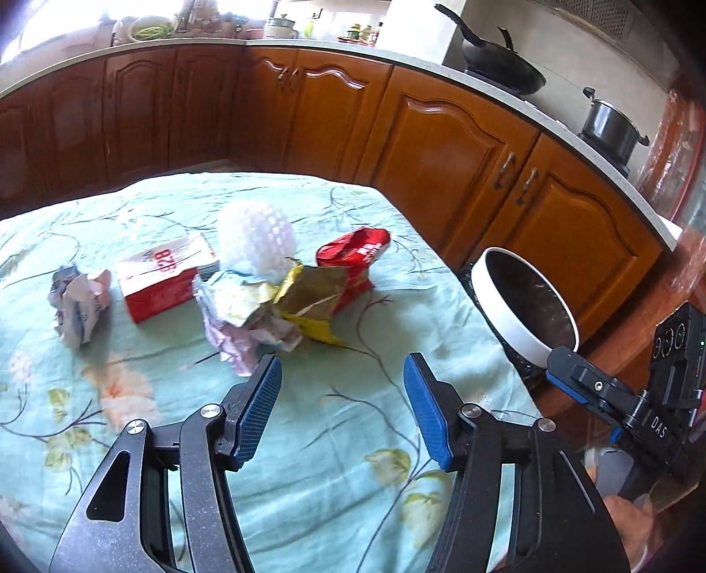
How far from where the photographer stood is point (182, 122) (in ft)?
3.33

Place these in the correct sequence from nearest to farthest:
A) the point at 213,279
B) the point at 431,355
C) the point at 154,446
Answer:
the point at 154,446 → the point at 213,279 → the point at 431,355

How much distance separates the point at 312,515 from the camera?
0.12m

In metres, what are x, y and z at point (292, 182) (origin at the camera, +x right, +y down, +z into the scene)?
(-0.075, -0.170, 0.402)

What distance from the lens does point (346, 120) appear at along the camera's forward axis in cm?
80.2

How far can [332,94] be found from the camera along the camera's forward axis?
0.78 metres

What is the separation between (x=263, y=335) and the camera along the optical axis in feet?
0.56

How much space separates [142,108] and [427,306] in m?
1.42

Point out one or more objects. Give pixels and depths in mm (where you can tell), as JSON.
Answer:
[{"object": "green flowered tablecloth", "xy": [335, 440], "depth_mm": 160}, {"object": "crumpled yellow wrapper", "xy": [305, 300], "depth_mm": 173}, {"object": "white foam net", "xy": [256, 235]}, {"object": "wok", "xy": [503, 71]}, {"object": "bin", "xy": [507, 303]}, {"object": "crumpled paper ball", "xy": [76, 303]}]

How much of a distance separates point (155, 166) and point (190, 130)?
0.860 ft

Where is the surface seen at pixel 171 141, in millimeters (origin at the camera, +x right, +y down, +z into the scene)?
(-856, -757, 1039)

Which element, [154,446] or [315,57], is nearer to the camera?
[154,446]

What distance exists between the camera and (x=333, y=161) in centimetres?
91.6

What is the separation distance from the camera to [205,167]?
1297 millimetres

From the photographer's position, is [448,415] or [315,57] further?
[315,57]

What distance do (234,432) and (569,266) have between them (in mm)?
793

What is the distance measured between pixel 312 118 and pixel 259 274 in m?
0.95

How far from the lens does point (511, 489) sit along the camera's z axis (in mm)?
147
